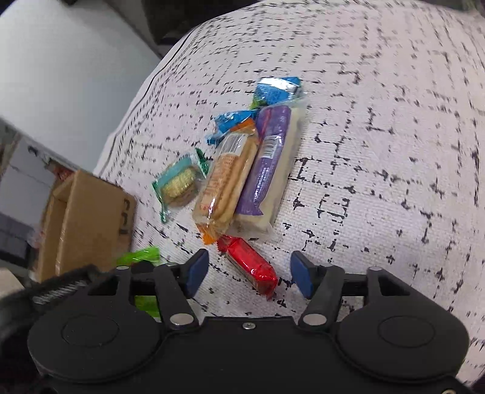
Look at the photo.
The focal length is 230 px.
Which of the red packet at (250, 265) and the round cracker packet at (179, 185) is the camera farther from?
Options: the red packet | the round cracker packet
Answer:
the round cracker packet
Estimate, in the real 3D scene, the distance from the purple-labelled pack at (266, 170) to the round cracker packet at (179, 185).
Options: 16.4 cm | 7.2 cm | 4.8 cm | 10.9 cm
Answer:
10.9 cm
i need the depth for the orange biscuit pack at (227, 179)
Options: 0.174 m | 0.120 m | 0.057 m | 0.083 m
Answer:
0.174 m
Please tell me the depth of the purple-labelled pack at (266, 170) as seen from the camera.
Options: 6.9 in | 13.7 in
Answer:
6.9 in
